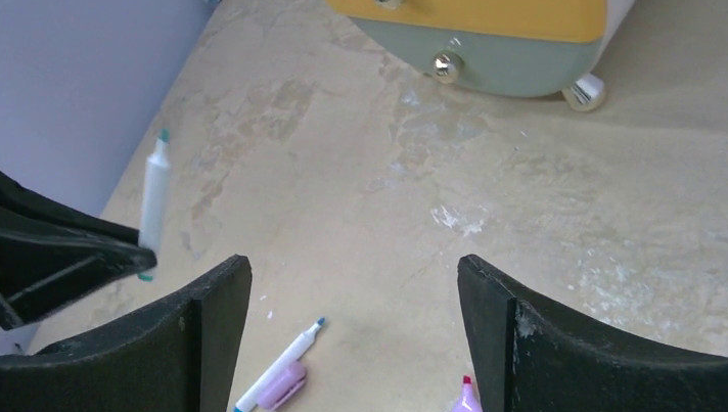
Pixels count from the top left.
Operator: What's the z-distance of the purple cap @ (282,385) from the camera, in cm? Round it.
Robot: The purple cap @ (282,385) lies at roughly 33cm from the camera.
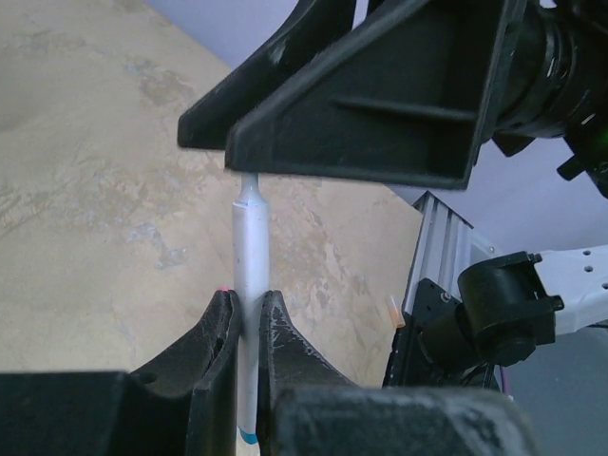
Operator: What's the z-distance of the pen @ (250,256) from the camera, in cm? Round it.
Robot: The pen @ (250,256) lies at roughly 14cm from the camera.
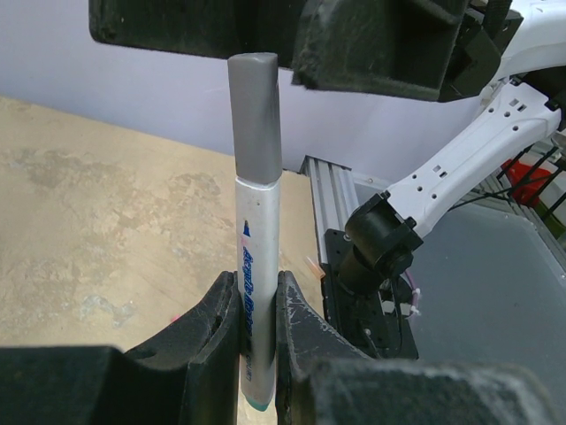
Operator: What's the z-distance of the white pen @ (257,266) from the camera, in cm? Round it.
Robot: The white pen @ (257,266) lies at roughly 11cm from the camera.
